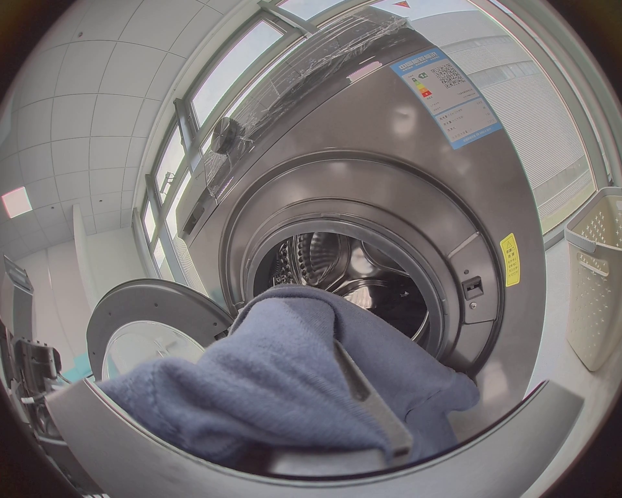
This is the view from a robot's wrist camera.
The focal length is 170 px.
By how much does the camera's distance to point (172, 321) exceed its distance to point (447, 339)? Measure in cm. 10
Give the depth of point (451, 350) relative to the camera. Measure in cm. 15
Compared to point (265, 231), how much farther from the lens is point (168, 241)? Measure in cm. 175
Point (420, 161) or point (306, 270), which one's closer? point (420, 161)
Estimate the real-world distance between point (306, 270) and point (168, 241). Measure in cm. 251
